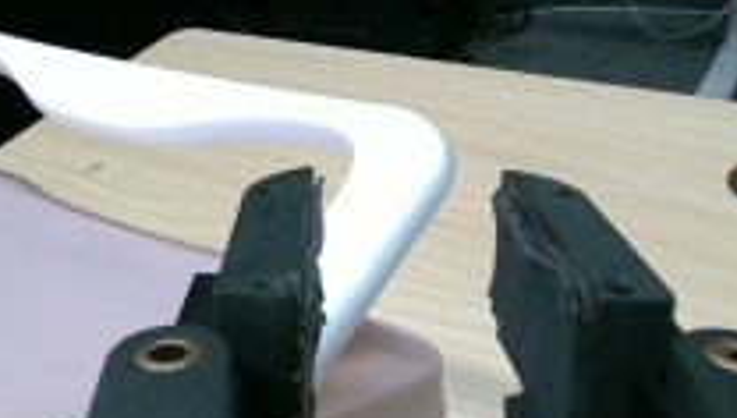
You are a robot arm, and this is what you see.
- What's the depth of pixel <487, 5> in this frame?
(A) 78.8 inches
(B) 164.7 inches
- A
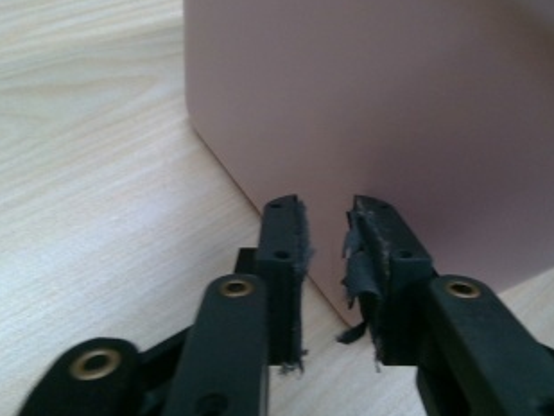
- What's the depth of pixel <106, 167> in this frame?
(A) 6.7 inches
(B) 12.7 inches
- A
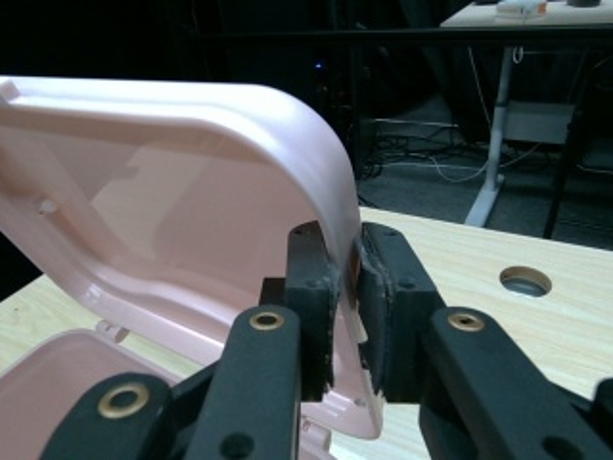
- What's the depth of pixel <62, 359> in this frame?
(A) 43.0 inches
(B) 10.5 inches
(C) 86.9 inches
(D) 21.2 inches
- B
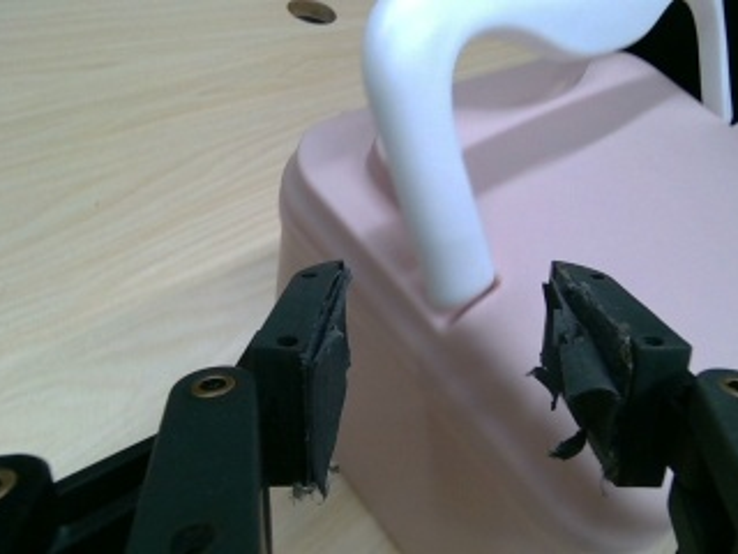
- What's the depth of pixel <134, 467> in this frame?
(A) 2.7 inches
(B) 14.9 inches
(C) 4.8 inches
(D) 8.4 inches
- A
